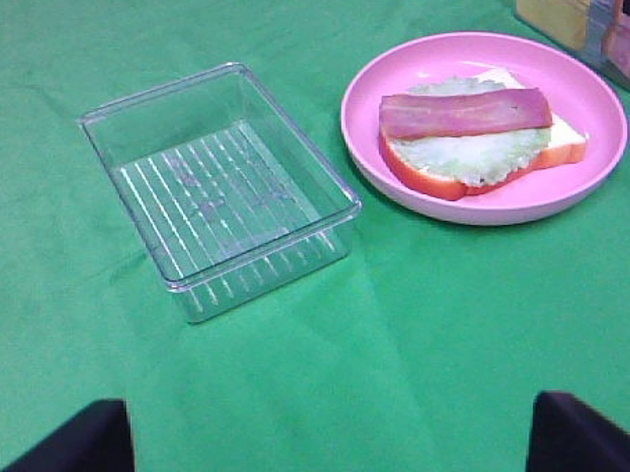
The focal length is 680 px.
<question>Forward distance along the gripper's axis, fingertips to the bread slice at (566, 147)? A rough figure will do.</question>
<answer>40 cm</answer>
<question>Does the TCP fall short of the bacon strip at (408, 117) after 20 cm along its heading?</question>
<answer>Yes</answer>
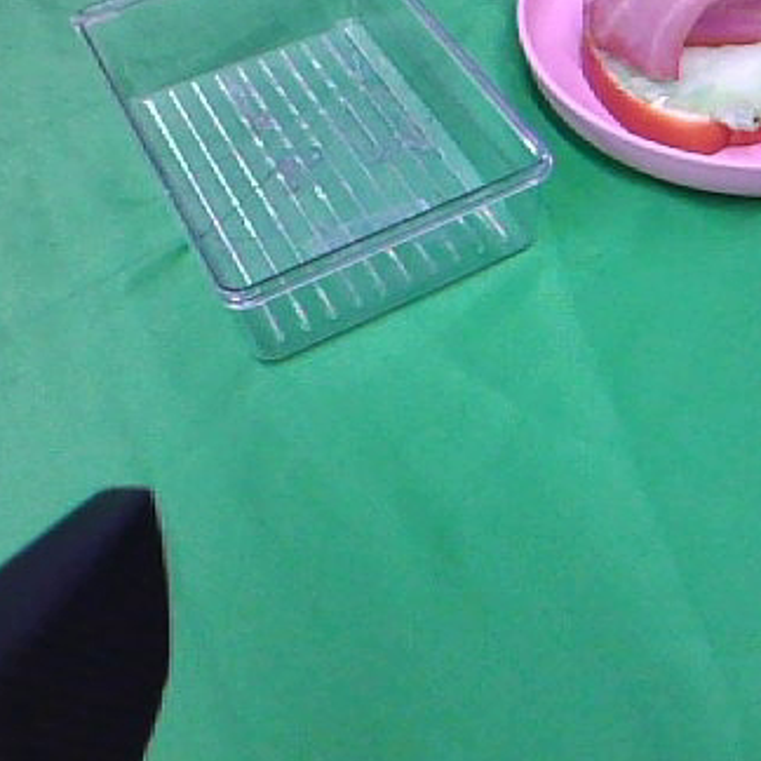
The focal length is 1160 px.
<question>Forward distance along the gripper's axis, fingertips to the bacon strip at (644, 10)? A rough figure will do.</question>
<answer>40 cm</answer>
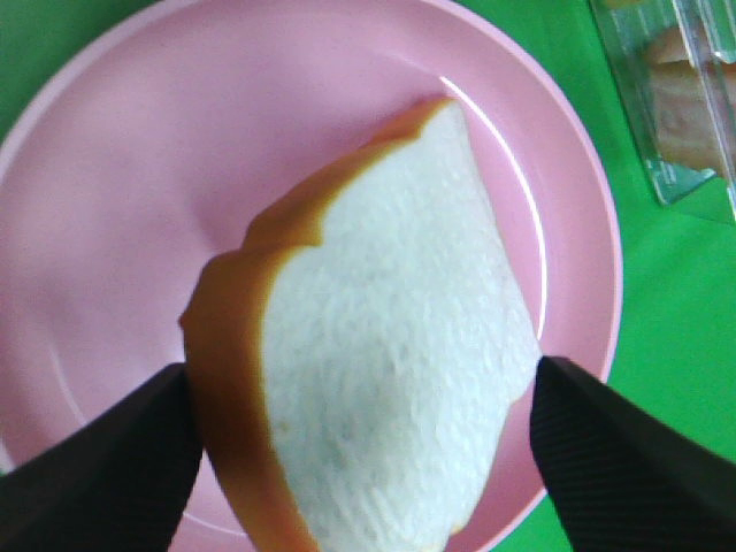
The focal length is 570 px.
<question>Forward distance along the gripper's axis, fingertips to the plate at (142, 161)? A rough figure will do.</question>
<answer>7 cm</answer>
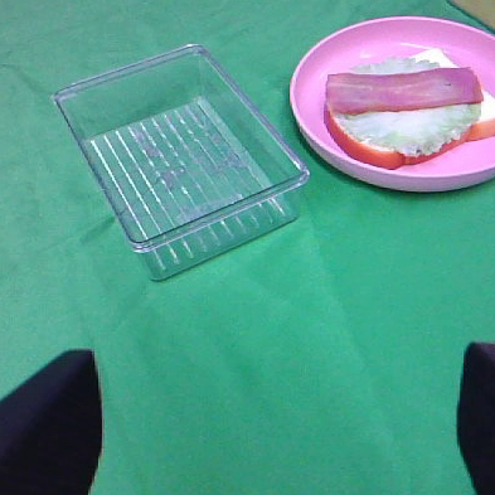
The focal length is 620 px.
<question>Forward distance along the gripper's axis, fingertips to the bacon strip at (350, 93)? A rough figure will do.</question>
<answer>42 cm</answer>
